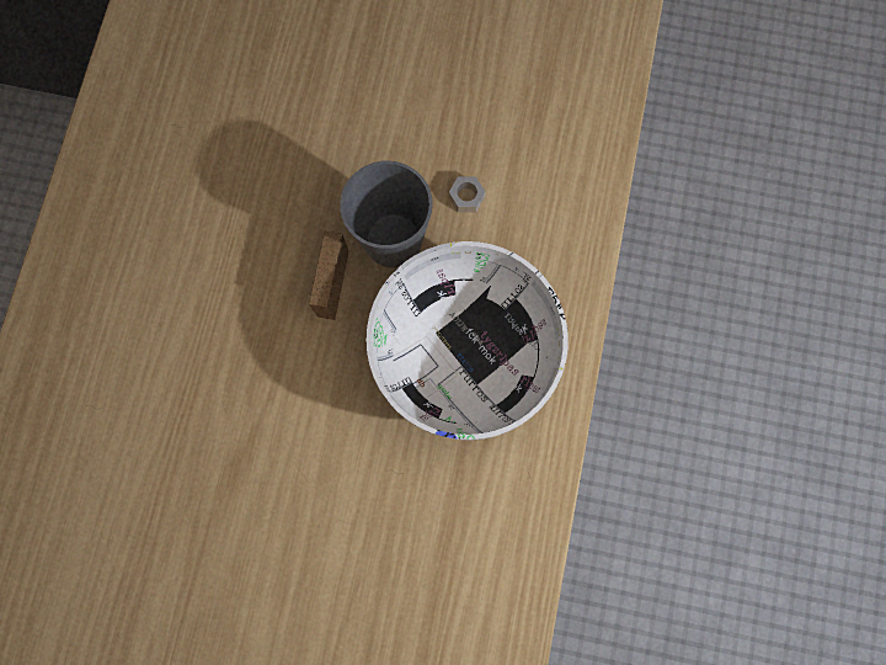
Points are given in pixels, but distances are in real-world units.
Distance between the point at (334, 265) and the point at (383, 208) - 89 millimeters
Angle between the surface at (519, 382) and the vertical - 44 deg
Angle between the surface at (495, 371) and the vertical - 90 deg
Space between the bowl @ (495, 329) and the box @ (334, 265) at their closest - 48 millimeters
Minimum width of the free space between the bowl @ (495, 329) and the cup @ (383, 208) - 11 millimeters
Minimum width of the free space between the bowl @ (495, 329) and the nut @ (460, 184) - 73 millimeters
